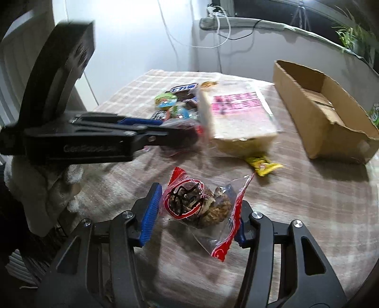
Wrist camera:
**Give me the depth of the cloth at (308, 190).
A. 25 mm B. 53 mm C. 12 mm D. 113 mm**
D.

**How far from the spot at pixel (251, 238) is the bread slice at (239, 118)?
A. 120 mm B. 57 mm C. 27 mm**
A.

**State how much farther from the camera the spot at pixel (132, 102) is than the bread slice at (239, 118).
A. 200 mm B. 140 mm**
B.

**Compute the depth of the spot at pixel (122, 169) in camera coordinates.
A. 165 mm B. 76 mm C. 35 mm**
A.

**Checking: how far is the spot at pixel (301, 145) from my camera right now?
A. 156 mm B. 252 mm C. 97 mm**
A.

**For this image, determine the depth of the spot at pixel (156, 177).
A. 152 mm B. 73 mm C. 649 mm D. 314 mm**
A.

